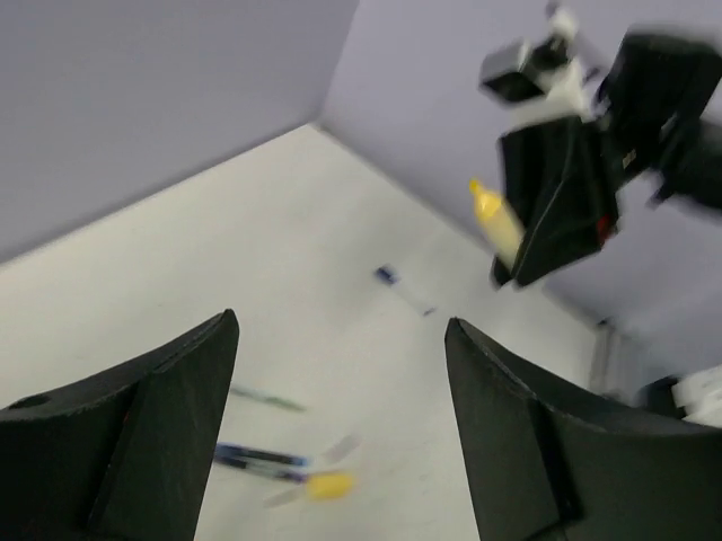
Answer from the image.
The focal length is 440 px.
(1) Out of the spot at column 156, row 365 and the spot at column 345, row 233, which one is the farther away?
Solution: the spot at column 345, row 233
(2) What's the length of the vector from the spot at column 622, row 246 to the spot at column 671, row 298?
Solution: 5.1 inches
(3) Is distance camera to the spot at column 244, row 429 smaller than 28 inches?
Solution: yes
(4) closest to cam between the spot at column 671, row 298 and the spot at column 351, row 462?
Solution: the spot at column 351, row 462
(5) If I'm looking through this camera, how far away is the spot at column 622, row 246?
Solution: 30.4 inches
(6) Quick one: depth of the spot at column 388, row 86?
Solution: 32.8 inches
